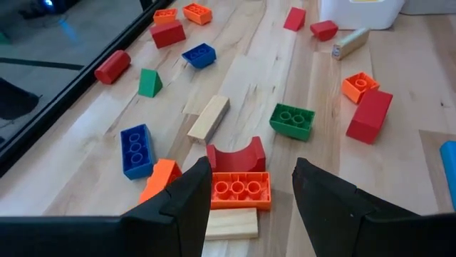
Tell me how much farther the gripper must advance to line up with the red arched block at (110, 71). [inches] A rough figure will do. Reply in plain English. About 12 inches, forward only.
Where is the red arched block at (110, 71) left-right relative to the gripper fingers, and how far? [inches] A rough figure will do. Reply in plain English. It comes to 8 inches to the left.
Would you say the end effector should go up or down, in its camera view, to point directly at the orange block at (360, 82)? Reply in plain English. It's up.
How much more forward travel do the fingers need to be level with the orange block at (360, 82)? [inches] A rough figure will do. Reply in plain English. Around 8 inches forward.
How far must I translate sideways so my jaws align with the orange block at (360, 82)? [inches] A rough figure will do. Reply in plain English. 6 inches to the right, roughly.
